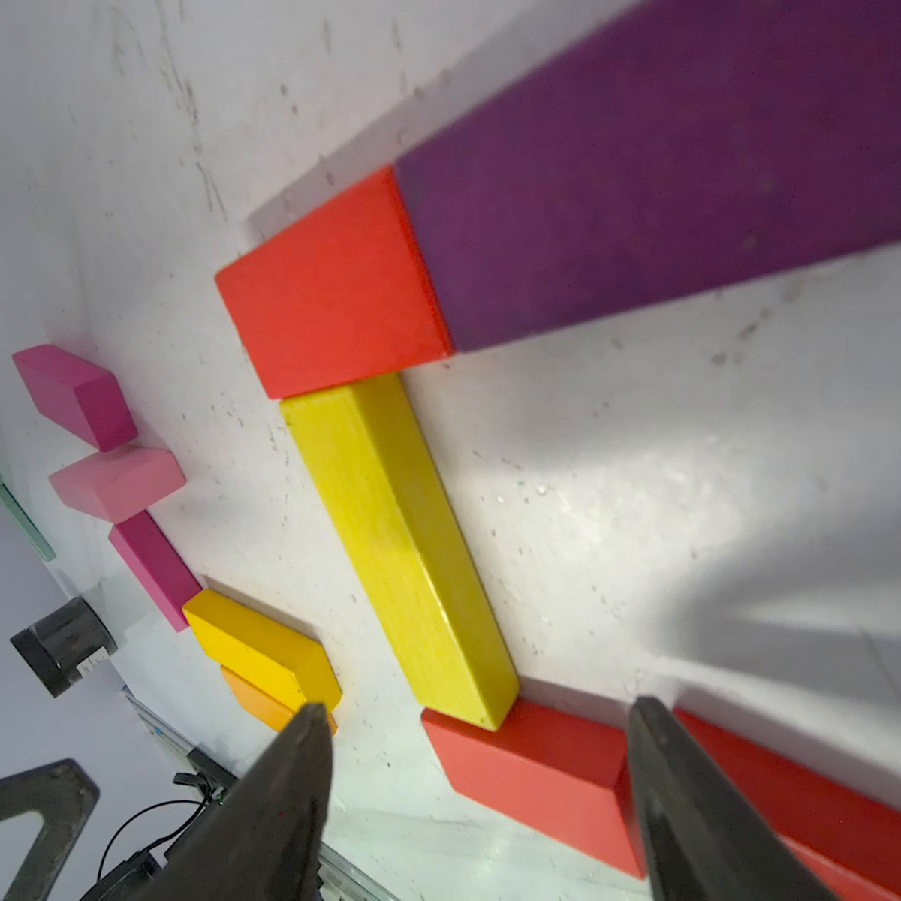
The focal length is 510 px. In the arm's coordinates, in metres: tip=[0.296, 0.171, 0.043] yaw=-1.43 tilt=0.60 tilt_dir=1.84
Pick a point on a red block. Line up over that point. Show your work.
Red block: at (546, 771)
Going straight down, the gripper lands at: (556, 612)
Offset right in the image ~ 0.008 m
Offset up in the image ~ -0.034 m
Image right, in the arm's axes = (cos(yaw), sin(yaw)) = (cos(-1.43), sin(-1.43)) = (0.140, -0.990)
Image up, in the arm's axes = (-sin(yaw), cos(yaw)) = (0.990, 0.140)
Move = offset right * image right + offset up * image up = 0.008 * (0.140, -0.990) + (-0.034) * (0.990, 0.140) = (-0.033, -0.013) m
Target = tip + move = (0.296, 0.171) + (-0.033, -0.013) = (0.263, 0.158) m
Length of the move = sqrt((-0.033)**2 + (-0.013)**2) = 0.035 m
Lined up to begin with (within 0.02 m)? 0.035 >= 0.02, so no
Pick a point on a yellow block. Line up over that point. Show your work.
Yellow block: at (351, 426)
Going straight down, the gripper lands at: (556, 612)
Offset right in the image ~ -0.043 m
Offset up in the image ~ 0.040 m
Image right, in the arm's axes = (cos(yaw), sin(yaw)) = (cos(-1.43), sin(-1.43)) = (0.140, -0.990)
Image up, in the arm's axes = (-sin(yaw), cos(yaw)) = (0.990, 0.140)
Move = offset right * image right + offset up * image up = -0.043 * (0.140, -0.990) + 0.040 * (0.990, 0.140) = (0.034, 0.048) m
Target = tip + move = (0.296, 0.171) + (0.034, 0.048) = (0.330, 0.219) m
Length of the move = sqrt(0.034**2 + 0.048**2) = 0.059 m
Lined up to begin with (within 0.02 m)? 0.059 >= 0.02, so no
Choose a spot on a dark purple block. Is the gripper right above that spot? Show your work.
Dark purple block: at (717, 148)
Going straight down, the gripper lands at: (556, 612)
Offset right in the image ~ 0.019 m
Offset up in the image ~ 0.090 m
Image right, in the arm's axes = (cos(yaw), sin(yaw)) = (cos(-1.43), sin(-1.43)) = (0.140, -0.990)
Image up, in the arm's axes = (-sin(yaw), cos(yaw)) = (0.990, 0.140)
Move = offset right * image right + offset up * image up = 0.019 * (0.140, -0.990) + 0.090 * (0.990, 0.140) = (0.092, -0.006) m
Target = tip + move = (0.296, 0.171) + (0.092, -0.006) = (0.388, 0.165) m
Length of the move = sqrt(0.092**2 + (-0.006)**2) = 0.092 m
Lined up (within 0.02 m)? 0.092 >= 0.02, so no
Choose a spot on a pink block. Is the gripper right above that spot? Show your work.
Pink block: at (76, 392)
Going straight down, the gripper lands at: (556, 612)
Offset right in the image ~ -0.196 m
Offset up in the image ~ 0.007 m
Image right, in the arm's axes = (cos(yaw), sin(yaw)) = (cos(-1.43), sin(-1.43)) = (0.140, -0.990)
Image up, in the arm's axes = (-sin(yaw), cos(yaw)) = (0.990, 0.140)
Move = offset right * image right + offset up * image up = -0.196 * (0.140, -0.990) + 0.007 * (0.990, 0.140) = (-0.021, 0.195) m
Target = tip + move = (0.296, 0.171) + (-0.021, 0.195) = (0.275, 0.366) m
Length of the move = sqrt((-0.021)**2 + 0.195**2) = 0.196 m
Lined up (within 0.02 m)? 0.196 >= 0.02, so no
